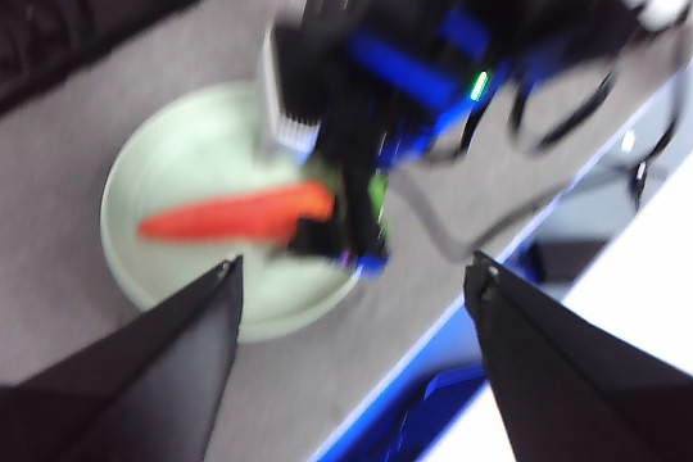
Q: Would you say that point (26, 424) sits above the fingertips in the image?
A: no
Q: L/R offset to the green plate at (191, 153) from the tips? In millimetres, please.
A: left 132mm
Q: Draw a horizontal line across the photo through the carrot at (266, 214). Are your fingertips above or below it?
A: below
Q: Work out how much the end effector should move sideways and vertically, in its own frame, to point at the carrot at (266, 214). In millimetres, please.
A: left 67mm, down 116mm
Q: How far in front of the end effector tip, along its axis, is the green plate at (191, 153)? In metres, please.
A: around 0.327m
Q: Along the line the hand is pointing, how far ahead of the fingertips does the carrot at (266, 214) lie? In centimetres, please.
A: around 27.2cm
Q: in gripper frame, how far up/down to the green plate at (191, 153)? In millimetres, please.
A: down 89mm
